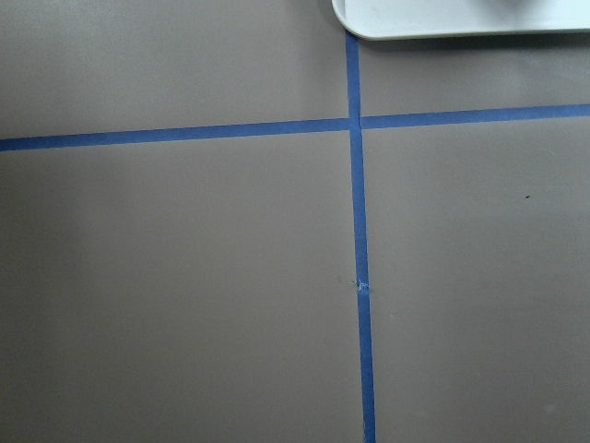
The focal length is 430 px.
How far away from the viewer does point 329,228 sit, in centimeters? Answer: Its depth is about 35.4 centimeters.
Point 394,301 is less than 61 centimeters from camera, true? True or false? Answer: True
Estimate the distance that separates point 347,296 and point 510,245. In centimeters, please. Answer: I get 14.0 centimeters.
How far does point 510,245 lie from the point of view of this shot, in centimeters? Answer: 35.0 centimeters, roughly.
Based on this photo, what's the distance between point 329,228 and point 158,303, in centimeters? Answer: Looks like 15.7 centimeters.
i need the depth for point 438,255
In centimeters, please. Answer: About 35.3 centimeters from the camera.
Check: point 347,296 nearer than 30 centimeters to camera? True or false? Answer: False
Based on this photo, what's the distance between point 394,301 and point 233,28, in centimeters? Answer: It comes to 25.9 centimeters.
